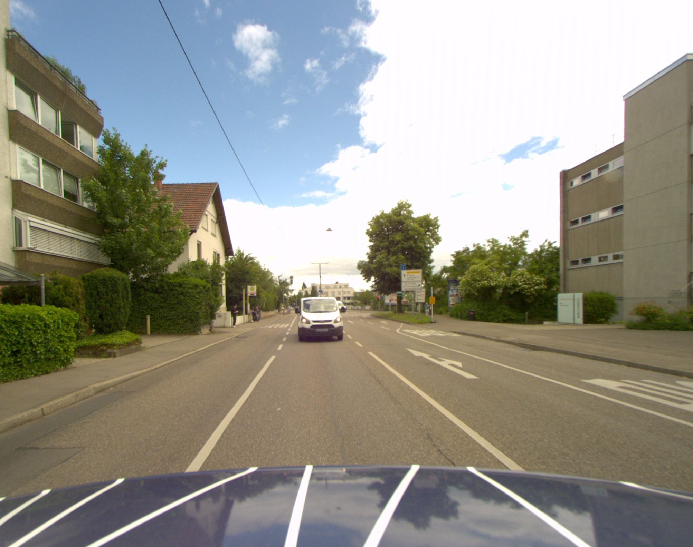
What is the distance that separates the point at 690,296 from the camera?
1994cm

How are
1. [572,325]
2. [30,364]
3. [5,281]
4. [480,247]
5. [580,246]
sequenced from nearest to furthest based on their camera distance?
1. [30,364]
2. [5,281]
3. [572,325]
4. [580,246]
5. [480,247]

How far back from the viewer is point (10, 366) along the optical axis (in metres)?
5.56

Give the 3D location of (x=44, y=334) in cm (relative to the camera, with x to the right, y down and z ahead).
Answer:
(-694, 136, 630)

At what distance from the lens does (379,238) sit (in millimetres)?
45062

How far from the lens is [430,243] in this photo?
40417 mm

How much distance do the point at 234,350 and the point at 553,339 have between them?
45.7ft

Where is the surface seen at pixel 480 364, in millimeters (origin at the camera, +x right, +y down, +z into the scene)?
(3974, 2825, 9896)

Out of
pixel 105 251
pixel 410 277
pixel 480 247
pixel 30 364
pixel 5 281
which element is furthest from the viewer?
pixel 480 247

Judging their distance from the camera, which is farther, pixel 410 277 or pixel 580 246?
pixel 410 277

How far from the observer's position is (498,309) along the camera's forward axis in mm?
28211

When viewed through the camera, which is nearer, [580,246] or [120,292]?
[120,292]

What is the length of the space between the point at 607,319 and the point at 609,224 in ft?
28.3

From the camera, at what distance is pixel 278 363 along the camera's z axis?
28.9ft

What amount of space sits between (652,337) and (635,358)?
7943mm

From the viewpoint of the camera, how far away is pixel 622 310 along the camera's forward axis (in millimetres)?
19982

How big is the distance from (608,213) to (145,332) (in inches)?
1247

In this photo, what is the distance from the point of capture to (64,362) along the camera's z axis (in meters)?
6.79

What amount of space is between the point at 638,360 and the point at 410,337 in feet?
32.5

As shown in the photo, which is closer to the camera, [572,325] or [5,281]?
[5,281]

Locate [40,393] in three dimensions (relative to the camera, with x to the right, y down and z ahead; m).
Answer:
(-5.92, 2.30, 5.18)

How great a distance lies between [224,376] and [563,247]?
98.8 feet

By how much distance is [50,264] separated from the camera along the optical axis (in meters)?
12.1
